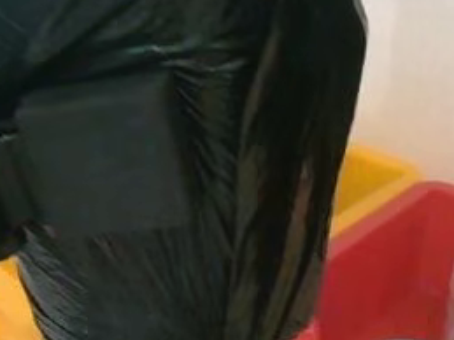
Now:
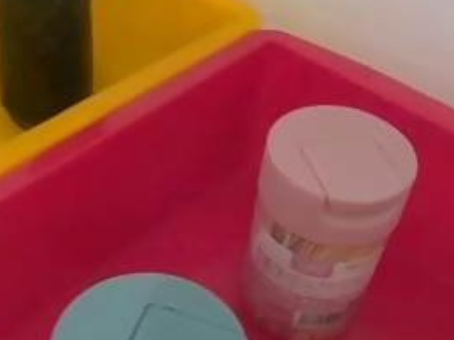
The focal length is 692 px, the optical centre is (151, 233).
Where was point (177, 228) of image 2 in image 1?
[371, 338]
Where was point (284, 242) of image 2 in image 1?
out of view
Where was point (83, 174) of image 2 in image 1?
hidden
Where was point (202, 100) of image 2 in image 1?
[389, 234]
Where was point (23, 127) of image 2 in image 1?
hidden
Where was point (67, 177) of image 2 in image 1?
hidden
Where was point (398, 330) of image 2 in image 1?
out of view
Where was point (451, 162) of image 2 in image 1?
out of view
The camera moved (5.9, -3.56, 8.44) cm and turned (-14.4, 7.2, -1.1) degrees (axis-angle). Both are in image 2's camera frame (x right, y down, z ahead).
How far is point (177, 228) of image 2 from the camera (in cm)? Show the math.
Same point in image 1: (371, 338)
Lens distortion: small
Corrected for the turn = (371, 338) rotated by (14.4, -7.2, 1.1) degrees = (277, 166)
Shift in x = 277 - 177 = 100 px
Pixels from centre = 277 - 151 = 126 px
Depth = (focal length · move right - pixels from centre · move ahead) / shift = (692 · 5.9 - 126 · 8.44) / 100 = (4082.8 - 1063.44) / 100 = 3019.36 / 100 = 30.2 cm
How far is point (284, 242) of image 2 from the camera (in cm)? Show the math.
Same point in image 1: out of view, so can't triangulate
Estimated depth ≈ 22.8 cm
